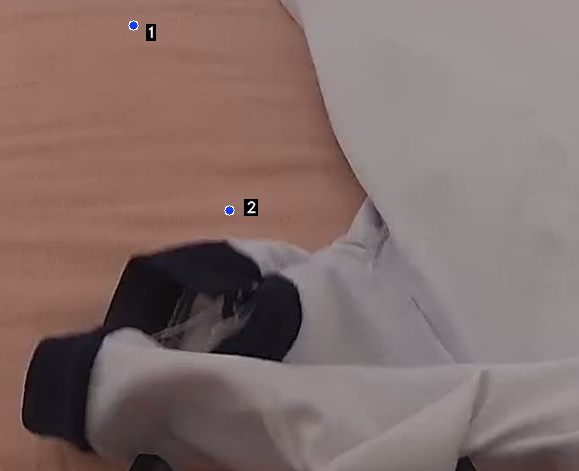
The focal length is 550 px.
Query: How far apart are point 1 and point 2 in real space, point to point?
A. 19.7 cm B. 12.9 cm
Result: B.
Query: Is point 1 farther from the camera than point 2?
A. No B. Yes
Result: B.
